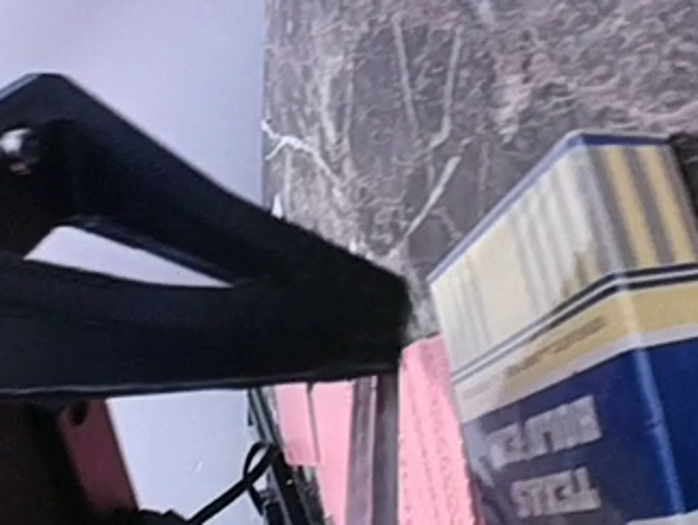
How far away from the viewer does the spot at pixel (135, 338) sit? 3.3 inches.
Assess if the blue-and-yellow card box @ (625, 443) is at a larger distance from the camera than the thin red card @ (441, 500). No.
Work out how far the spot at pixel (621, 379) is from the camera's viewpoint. 3.9 inches.
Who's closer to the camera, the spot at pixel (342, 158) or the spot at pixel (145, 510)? The spot at pixel (145, 510).
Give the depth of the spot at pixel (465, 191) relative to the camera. 7.4 inches.
